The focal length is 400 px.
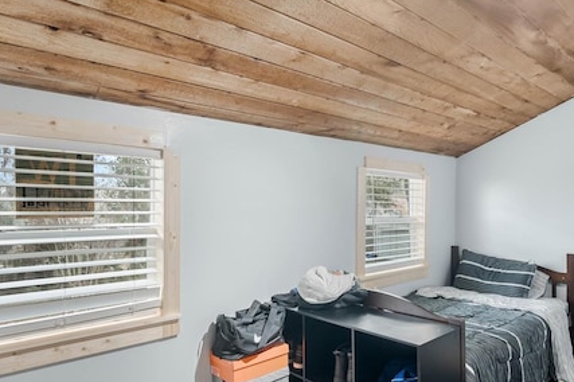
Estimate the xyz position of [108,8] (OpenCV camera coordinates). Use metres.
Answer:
(-0.67, -0.69, 1.59)

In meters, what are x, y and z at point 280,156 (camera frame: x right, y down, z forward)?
(-0.04, -0.23, 2.80)

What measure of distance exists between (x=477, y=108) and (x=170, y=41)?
8.27 ft

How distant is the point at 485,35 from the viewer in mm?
2325

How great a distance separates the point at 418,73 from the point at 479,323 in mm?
1775

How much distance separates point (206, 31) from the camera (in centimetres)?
181

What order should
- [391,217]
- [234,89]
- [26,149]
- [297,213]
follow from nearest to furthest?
[26,149], [234,89], [297,213], [391,217]

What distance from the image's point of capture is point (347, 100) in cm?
263

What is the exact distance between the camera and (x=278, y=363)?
2.32 m

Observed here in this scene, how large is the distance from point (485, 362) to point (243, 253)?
1574 mm

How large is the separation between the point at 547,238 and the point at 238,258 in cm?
296

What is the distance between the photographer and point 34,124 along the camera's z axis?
1858mm

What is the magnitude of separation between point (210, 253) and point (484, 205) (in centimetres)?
303

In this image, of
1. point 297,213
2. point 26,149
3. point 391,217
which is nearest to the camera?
point 26,149

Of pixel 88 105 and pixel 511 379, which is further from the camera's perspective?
pixel 511 379

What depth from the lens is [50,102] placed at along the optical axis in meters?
1.92

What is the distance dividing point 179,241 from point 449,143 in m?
2.81

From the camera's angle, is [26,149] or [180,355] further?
[180,355]

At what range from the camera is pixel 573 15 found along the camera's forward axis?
2.34 metres

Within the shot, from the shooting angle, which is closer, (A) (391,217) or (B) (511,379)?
(B) (511,379)

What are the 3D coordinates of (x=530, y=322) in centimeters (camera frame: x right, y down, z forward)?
(177, 95, 284)

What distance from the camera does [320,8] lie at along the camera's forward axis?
6.04 ft

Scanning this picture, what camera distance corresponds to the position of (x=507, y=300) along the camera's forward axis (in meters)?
3.29
